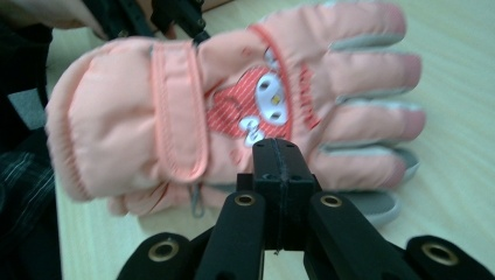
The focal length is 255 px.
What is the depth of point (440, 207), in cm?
16.8
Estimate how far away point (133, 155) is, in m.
0.094
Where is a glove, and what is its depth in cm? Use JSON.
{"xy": [193, 111], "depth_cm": 9.7}
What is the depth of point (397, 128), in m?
0.143
